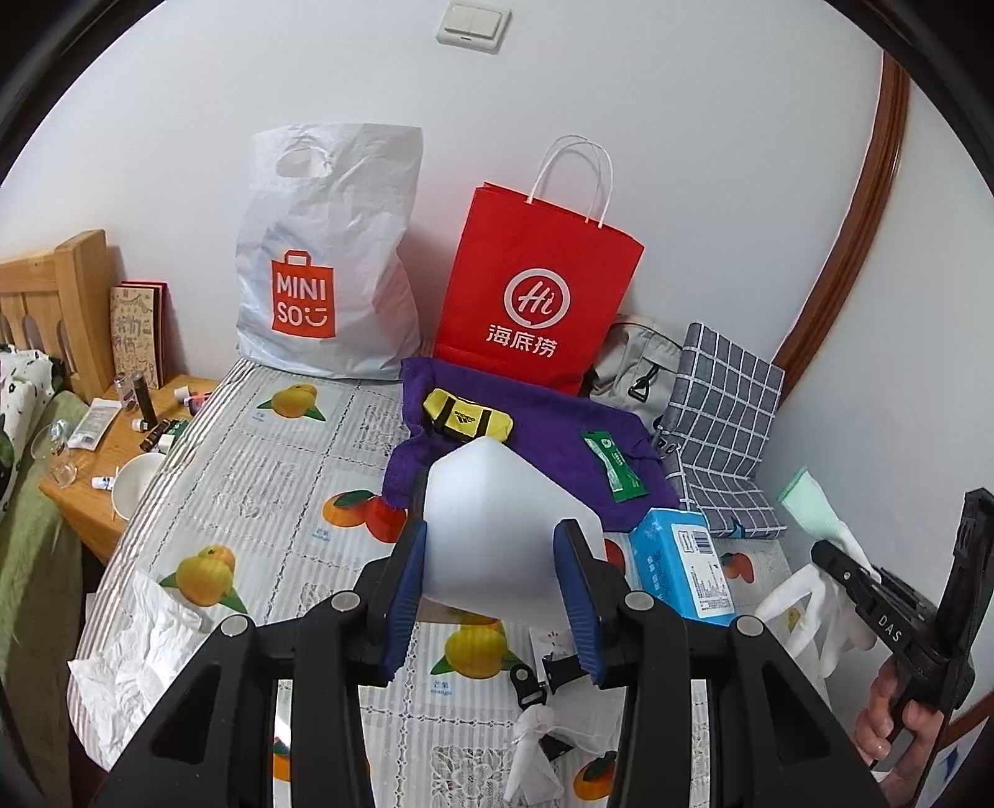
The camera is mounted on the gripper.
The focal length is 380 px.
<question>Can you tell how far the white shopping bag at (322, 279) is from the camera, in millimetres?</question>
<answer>about 350 millimetres</answer>
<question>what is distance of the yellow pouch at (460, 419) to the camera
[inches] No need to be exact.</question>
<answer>about 18 inches</answer>
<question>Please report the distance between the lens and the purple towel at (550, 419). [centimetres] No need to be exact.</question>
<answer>about 54 centimetres</answer>
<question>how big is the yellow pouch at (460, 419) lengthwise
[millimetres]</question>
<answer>about 104 millimetres</answer>
